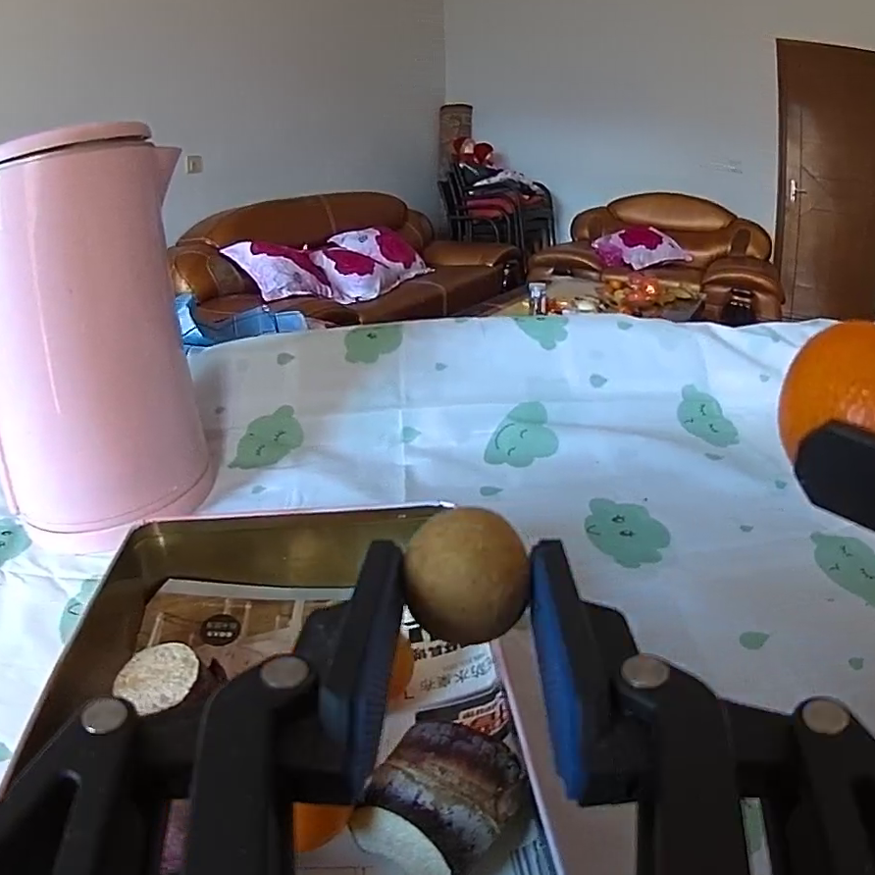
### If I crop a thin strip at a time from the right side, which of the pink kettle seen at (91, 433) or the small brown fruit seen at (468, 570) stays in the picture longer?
the pink kettle

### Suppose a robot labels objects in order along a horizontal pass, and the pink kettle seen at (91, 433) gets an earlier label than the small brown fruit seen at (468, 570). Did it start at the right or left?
left

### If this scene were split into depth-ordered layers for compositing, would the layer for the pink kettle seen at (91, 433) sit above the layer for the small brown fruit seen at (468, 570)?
no

